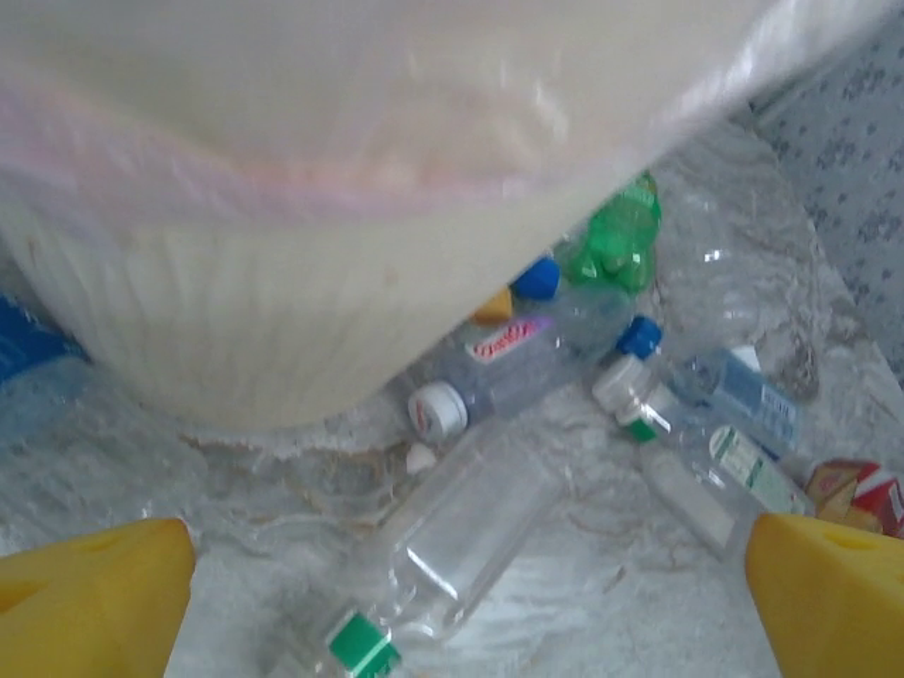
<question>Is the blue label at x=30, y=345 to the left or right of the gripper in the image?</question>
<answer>left</answer>
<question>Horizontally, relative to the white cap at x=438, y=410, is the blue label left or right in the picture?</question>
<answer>left</answer>
